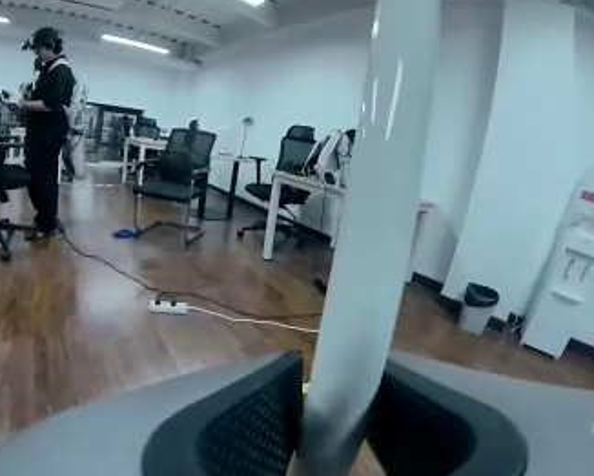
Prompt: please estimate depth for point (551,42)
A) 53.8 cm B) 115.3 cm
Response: B

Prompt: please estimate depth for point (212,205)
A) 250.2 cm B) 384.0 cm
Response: B

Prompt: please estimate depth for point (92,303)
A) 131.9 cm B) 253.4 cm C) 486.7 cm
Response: A

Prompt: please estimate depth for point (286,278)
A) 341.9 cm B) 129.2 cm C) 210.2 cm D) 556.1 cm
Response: C

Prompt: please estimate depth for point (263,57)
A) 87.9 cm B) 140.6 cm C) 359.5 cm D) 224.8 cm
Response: C

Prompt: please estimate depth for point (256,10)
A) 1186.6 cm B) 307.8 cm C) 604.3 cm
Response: B

